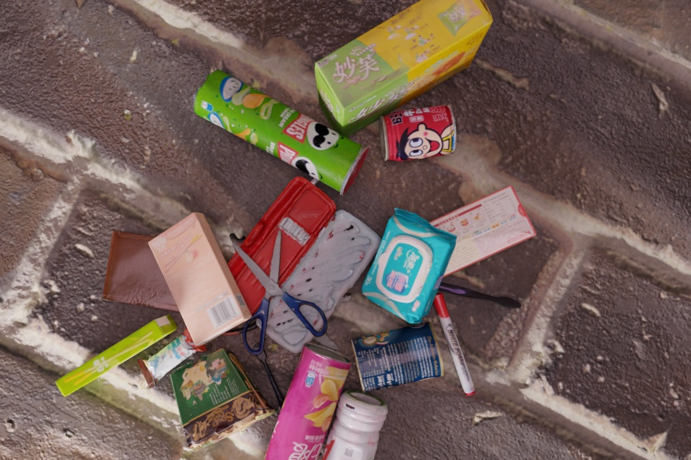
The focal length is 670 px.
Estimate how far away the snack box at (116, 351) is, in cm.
90.0
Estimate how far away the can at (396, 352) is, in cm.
89.1
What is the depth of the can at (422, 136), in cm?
89.3
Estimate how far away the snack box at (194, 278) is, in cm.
87.6
